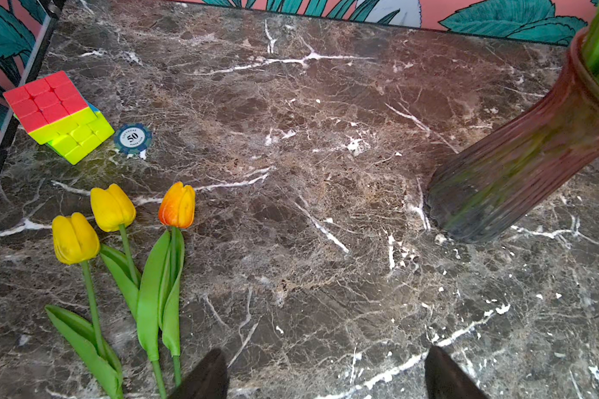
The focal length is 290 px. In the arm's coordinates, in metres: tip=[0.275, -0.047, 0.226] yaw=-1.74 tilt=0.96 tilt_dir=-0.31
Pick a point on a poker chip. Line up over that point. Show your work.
Poker chip: pixel (132, 138)
Where the gripper would land: (282, 360)
Offset right in the picture ~ -0.190 m
Offset up in the picture ~ 0.220 m
Picture right, in the arm's axes = (cos(yaw), sin(yaw)) = (cos(-1.74), sin(-1.74)) = (-0.168, -0.986)
Picture up, in the arm's axes = (-sin(yaw), cos(yaw)) = (0.986, -0.168)
Move = offset right * picture right + offset up * picture up = -0.190 * (-0.168, -0.986) + 0.220 * (0.986, -0.168) = (0.249, 0.150) m
Target = tip + move = (0.275, -0.047) + (0.249, 0.150) = (0.524, 0.103) m
Length of the move = sqrt(0.249**2 + 0.150**2) = 0.291 m
Already lined up (within 0.02 m)? 0.291 >= 0.02, so no
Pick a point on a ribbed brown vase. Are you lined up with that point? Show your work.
Ribbed brown vase: pixel (534, 162)
Where the gripper would land: (282, 360)
Offset right in the picture ~ 0.200 m
Offset up in the picture ~ 0.141 m
Picture right, in the arm's axes = (cos(yaw), sin(yaw)) = (cos(-1.74), sin(-1.74)) = (-0.168, -0.986)
Picture up, in the arm's axes = (-sin(yaw), cos(yaw)) = (0.986, -0.168)
Move = offset right * picture right + offset up * picture up = 0.200 * (-0.168, -0.986) + 0.141 * (0.986, -0.168) = (0.105, -0.221) m
Target = tip + move = (0.275, -0.047) + (0.105, -0.221) = (0.380, -0.268) m
Length of the move = sqrt(0.105**2 + (-0.221)**2) = 0.245 m
Lined up (within 0.02 m)? 0.245 >= 0.02, so no
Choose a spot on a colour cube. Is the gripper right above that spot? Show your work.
Colour cube: pixel (57, 116)
Where the gripper would land: (282, 360)
Offset right in the picture ~ -0.234 m
Offset up in the picture ~ 0.199 m
Picture right, in the arm's axes = (cos(yaw), sin(yaw)) = (cos(-1.74), sin(-1.74)) = (-0.168, -0.986)
Picture up, in the arm's axes = (-sin(yaw), cos(yaw)) = (0.986, -0.168)
Move = offset right * picture right + offset up * picture up = -0.234 * (-0.168, -0.986) + 0.199 * (0.986, -0.168) = (0.236, 0.197) m
Target = tip + move = (0.275, -0.047) + (0.236, 0.197) = (0.511, 0.150) m
Length of the move = sqrt(0.236**2 + 0.197**2) = 0.307 m
Lined up (within 0.02 m)? 0.307 >= 0.02, so no
